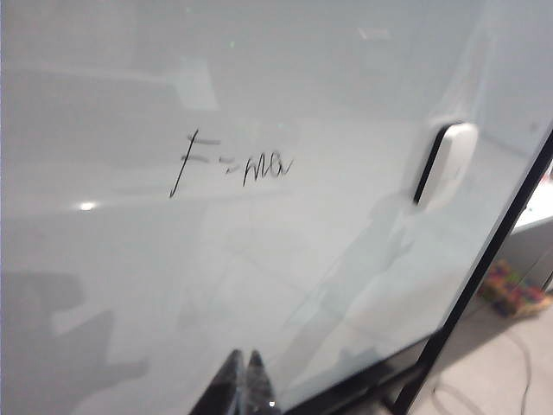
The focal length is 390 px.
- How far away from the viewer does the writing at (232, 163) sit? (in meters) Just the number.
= 0.336
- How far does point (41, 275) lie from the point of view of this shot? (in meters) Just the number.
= 0.282
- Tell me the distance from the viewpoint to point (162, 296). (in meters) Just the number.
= 0.355
